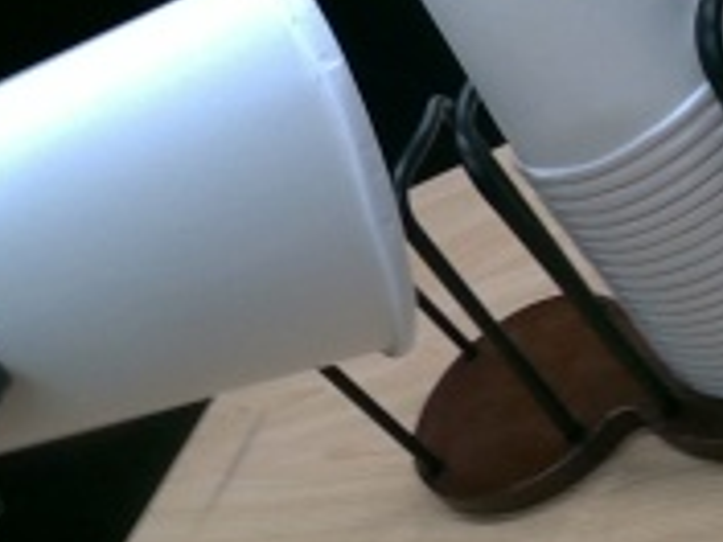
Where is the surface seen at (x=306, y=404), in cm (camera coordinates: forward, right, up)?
(51.0, -3.2, -7.7)

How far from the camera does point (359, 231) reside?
0.14 meters

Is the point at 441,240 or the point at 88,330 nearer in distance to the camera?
the point at 88,330

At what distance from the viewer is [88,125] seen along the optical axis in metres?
0.13

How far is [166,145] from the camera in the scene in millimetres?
132

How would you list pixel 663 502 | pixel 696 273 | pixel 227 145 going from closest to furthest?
pixel 227 145 < pixel 696 273 < pixel 663 502

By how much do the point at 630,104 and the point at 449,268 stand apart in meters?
0.08

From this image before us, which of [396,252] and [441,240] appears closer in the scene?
[396,252]

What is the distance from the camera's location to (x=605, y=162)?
0.24 metres

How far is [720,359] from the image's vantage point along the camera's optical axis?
0.891 ft

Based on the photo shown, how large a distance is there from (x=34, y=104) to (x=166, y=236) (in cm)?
2.9

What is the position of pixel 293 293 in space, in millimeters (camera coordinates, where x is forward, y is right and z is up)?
(140, -11, -4)

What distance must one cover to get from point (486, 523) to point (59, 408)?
225 mm

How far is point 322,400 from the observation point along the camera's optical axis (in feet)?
1.63

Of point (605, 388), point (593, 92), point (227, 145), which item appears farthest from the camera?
point (605, 388)

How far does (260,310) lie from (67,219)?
32mm

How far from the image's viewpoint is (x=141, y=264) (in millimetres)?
133

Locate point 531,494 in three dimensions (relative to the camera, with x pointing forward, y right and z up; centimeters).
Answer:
(32.0, 6.1, -8.1)

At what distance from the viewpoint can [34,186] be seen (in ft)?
0.43

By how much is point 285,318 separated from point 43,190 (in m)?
0.04

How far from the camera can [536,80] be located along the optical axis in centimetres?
23.6

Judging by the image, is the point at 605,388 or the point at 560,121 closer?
the point at 560,121

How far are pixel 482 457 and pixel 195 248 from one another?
235mm
